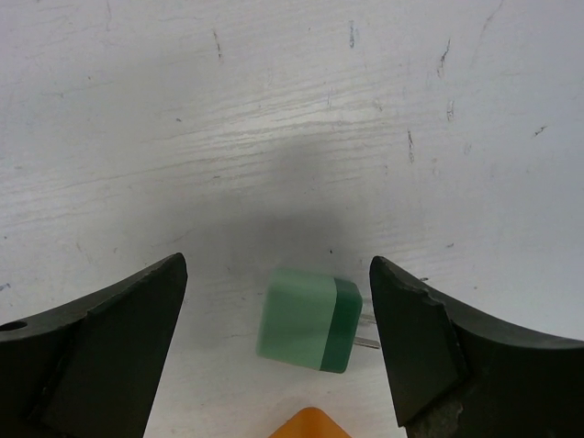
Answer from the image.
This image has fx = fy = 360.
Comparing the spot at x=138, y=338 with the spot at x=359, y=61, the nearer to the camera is the spot at x=138, y=338.
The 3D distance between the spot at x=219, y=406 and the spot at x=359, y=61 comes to 19.7 cm.
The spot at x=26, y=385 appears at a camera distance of 6.3 cm.
